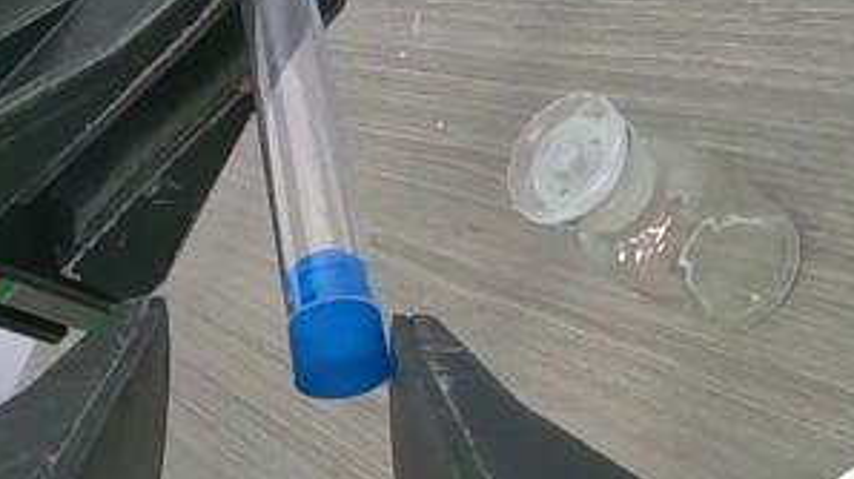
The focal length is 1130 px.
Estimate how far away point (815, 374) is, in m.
0.321
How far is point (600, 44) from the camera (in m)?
0.438
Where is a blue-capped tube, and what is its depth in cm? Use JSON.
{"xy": [336, 325], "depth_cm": 13.9}
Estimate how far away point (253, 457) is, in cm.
50.9
